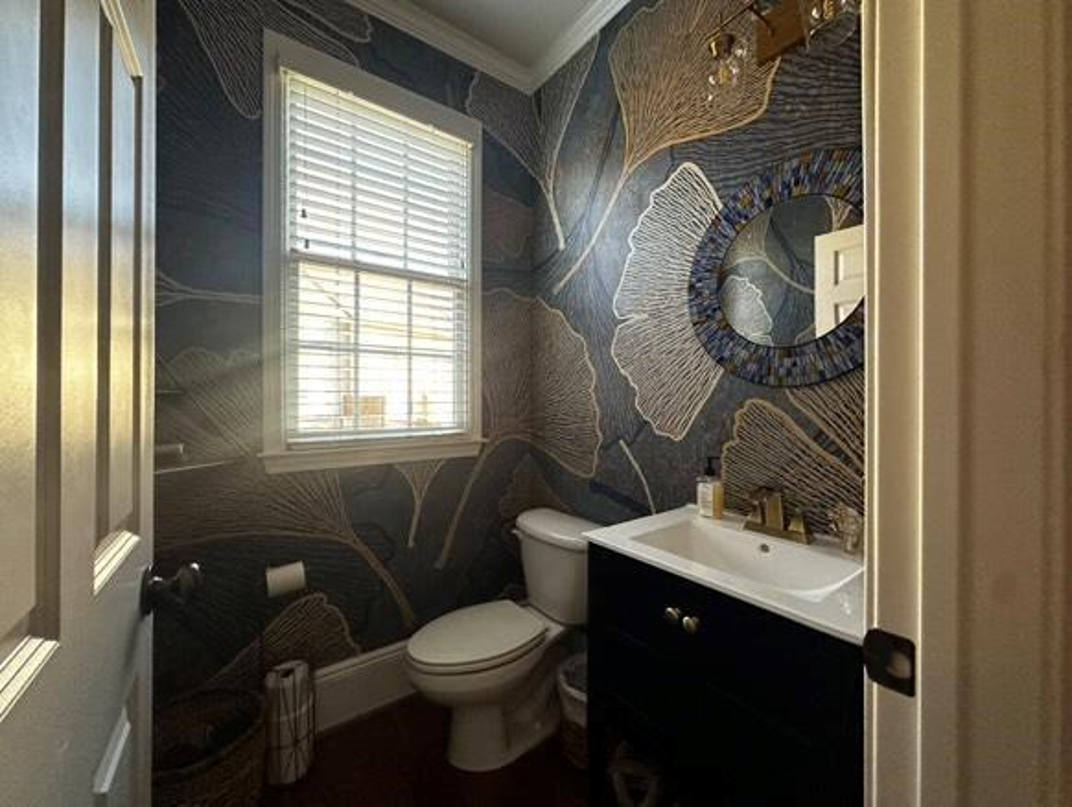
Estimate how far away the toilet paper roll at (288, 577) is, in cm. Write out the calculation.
Endpoints: (264, 584), (306, 574)
Actual size ≈ 14.1 cm
Size in the image = sqrt((306 - 264)^2 + (584 - 574)^2) = 43 px
Focal length ≈ 450 px
Distance = focal length * actual size / size in the image = 450 * 14.1 / 43 = 147.6 cm
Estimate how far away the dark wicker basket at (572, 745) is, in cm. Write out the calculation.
Endpoints: (574, 722), (575, 767)
Actual size ≈ 15.1 cm
Size in the image = sqrt((575 - 574)^2 + (767 - 722)^2) = 45 px
Distance = focal length * actual size / size in the image = 450 * 15.1 / 45 = 151.0 cm
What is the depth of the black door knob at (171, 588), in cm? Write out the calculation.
Endpoints: (141, 583), (200, 583)
Actual size ≈ 9.6 cm
Size in the image = 200 - 141 = 59 px
Distance = focal length * actual size / size in the image = 450 * 9.6 / 59 = 73.2 cm
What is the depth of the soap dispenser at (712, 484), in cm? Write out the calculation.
Endpoints: (710, 456), (710, 518)
Actual size ≈ 19.5 cm
Size in the image = 518 - 456 = 62 px
Distance = focal length * actual size / size in the image = 450 * 19.5 / 62 = 141.5 cm
